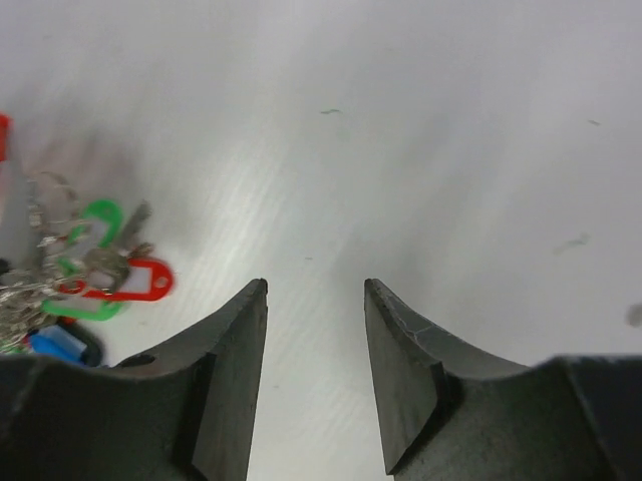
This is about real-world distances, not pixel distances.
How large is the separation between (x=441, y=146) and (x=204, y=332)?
150 millimetres

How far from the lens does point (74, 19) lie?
0.698ft

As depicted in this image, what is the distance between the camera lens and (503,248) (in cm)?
19.4

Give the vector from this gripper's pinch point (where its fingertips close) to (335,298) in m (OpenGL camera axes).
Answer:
(0.010, -0.013, -0.059)

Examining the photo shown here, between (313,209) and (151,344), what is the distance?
12.3 centimetres

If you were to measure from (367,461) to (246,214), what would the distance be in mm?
151

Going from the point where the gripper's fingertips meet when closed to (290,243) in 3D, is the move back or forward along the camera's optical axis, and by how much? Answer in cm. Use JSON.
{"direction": "forward", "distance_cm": 5.9}

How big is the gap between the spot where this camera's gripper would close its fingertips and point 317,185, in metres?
0.071

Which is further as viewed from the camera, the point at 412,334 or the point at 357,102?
the point at 357,102

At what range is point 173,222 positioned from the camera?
216mm

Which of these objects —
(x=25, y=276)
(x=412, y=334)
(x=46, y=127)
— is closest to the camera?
(x=412, y=334)

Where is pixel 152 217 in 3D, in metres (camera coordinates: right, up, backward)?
(-0.094, 0.013, -0.218)

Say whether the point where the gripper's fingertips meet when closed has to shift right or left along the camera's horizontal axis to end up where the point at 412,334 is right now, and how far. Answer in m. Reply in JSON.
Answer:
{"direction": "right", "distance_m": 0.023}

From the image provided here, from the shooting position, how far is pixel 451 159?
193 mm

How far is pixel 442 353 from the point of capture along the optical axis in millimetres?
80

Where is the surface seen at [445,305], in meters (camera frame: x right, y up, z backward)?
(0.064, -0.033, -0.201)

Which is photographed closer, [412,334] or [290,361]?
[412,334]

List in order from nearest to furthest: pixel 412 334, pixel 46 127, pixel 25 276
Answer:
pixel 412 334 → pixel 25 276 → pixel 46 127

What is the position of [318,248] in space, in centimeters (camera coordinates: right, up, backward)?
(-0.1, -0.3, -20.7)

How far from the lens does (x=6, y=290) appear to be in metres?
0.183

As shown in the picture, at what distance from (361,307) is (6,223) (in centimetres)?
16.6

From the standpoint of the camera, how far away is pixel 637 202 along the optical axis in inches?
7.23

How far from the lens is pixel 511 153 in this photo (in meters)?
0.189

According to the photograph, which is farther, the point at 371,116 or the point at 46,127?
the point at 46,127

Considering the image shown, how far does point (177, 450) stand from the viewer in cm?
6.0

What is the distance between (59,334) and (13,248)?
77 millimetres

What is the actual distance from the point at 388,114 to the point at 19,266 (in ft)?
0.611
